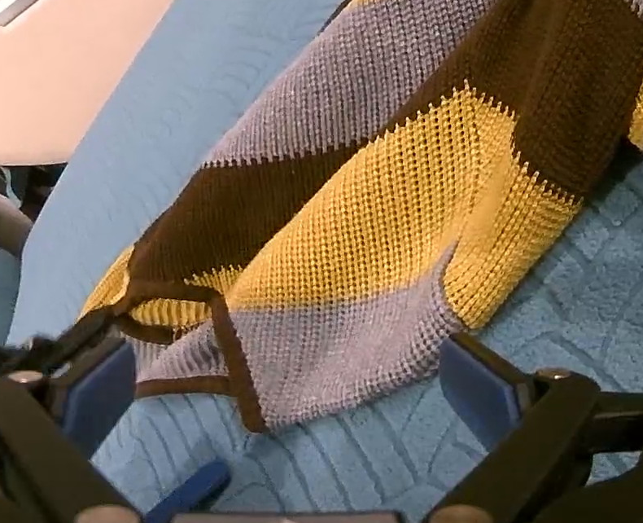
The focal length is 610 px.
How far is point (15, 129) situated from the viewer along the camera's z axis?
103.0 centimetres

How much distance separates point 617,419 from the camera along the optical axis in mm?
86

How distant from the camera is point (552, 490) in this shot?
0.072m

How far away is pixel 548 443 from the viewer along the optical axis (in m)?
0.076

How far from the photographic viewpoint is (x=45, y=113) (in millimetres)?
1030

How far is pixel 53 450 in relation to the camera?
0.234 feet

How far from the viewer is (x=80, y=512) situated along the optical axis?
5.9cm

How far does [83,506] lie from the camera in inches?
2.38
